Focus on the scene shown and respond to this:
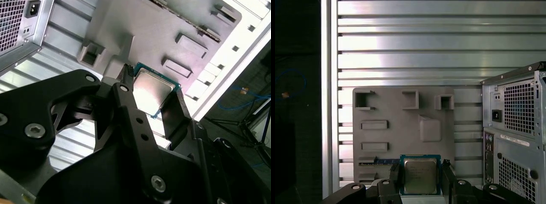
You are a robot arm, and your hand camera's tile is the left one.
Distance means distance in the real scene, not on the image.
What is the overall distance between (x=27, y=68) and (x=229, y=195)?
1.327 feet

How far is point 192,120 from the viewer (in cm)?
12.7

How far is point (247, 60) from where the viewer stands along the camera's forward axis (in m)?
0.36

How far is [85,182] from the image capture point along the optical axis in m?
0.06

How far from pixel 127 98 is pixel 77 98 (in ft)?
0.09

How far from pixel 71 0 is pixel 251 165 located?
193.8cm

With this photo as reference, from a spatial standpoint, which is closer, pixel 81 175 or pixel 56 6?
pixel 81 175

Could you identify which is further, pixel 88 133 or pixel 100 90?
pixel 88 133

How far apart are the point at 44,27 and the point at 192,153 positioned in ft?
1.09

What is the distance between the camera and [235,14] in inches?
11.62

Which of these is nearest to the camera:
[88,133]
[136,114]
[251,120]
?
[136,114]

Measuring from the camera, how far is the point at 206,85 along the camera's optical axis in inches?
15.29

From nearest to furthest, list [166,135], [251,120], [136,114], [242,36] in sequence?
[136,114], [166,135], [242,36], [251,120]

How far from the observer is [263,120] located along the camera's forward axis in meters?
1.27

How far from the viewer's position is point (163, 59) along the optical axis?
1.160 ft

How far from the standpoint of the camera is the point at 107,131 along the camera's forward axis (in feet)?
0.34

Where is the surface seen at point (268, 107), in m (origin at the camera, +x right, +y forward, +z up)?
(0.854, 1.230, -0.033)

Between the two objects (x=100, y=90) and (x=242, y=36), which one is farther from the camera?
(x=242, y=36)

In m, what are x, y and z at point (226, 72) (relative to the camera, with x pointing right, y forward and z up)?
(0.175, 0.371, 0.057)

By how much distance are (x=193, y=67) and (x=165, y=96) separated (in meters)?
0.23

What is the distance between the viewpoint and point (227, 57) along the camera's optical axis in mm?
356

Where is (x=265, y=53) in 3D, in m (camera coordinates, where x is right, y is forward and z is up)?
(0.810, 1.190, 0.304)

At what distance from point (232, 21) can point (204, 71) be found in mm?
101
